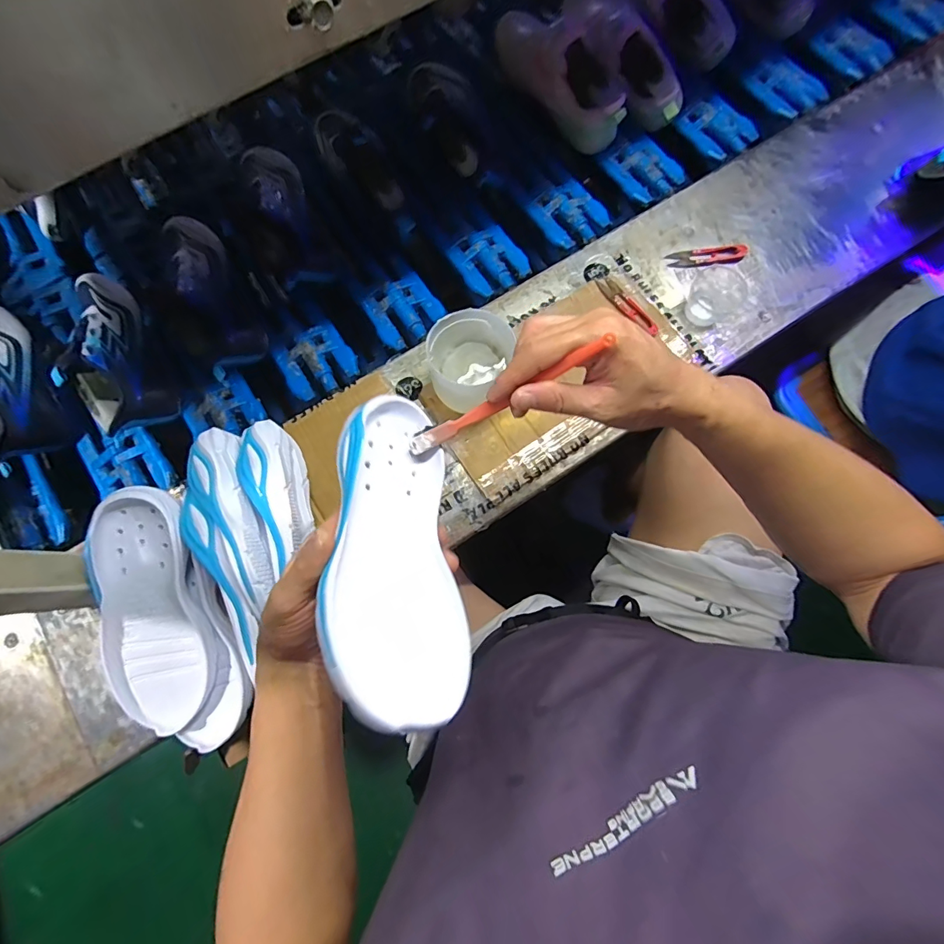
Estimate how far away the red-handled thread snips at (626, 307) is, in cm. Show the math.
Edge pixels: (598, 278), (657, 335)
Physical size: about 10.4 cm
Size in the image = sqrt((657 - 598)^2 + (335 - 278)^2) = 82 px
Focal length: about 440 px
Depth = focal length * physical size / size in the image = 440 * 10.4 / 82 = 55.8 cm
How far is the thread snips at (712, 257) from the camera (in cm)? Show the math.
Edge pixels: (666, 261), (748, 252)
Physical size: about 10.8 cm
Size in the image = sqrt((748 - 666)^2 + (261 - 252)^2) = 82 px
Depth = focal length * physical size / size in the image = 440 * 10.8 / 82 = 58.0 cm
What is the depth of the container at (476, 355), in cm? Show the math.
Edge pixels: (465, 309), (465, 413)
Physical size: about 11.8 cm
Size in the image = 413 - 309 = 104 px
Depth = focal length * physical size / size in the image = 440 * 11.8 / 104 = 49.9 cm
